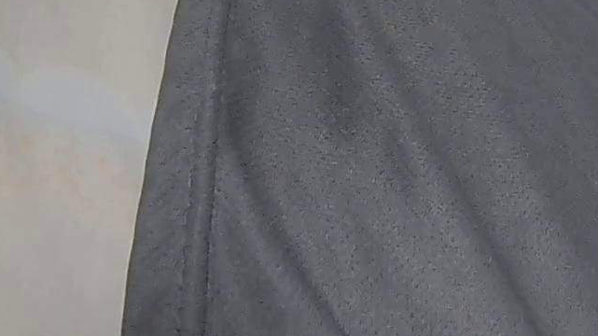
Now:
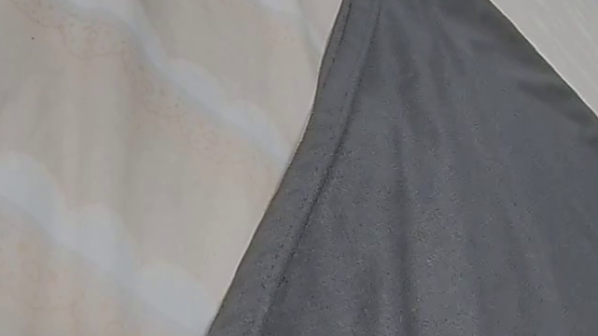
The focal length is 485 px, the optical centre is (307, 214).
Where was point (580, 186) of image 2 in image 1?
out of view
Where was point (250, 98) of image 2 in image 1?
out of view
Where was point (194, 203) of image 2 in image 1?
[74, 4]
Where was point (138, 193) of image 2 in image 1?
[5, 10]
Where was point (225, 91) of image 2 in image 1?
out of view
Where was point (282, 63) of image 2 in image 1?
out of view
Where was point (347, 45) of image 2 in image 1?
out of view
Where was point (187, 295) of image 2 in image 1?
[85, 92]
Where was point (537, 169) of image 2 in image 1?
out of view
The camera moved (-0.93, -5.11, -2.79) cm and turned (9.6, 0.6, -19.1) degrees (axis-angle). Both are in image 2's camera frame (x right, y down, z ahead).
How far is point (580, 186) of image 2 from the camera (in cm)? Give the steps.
Same point in image 1: out of view, so can't triangulate
Estimated depth ~ 33.2 cm
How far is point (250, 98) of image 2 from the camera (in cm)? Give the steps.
Same point in image 1: out of view, so can't triangulate
Estimated depth ~ 18.9 cm
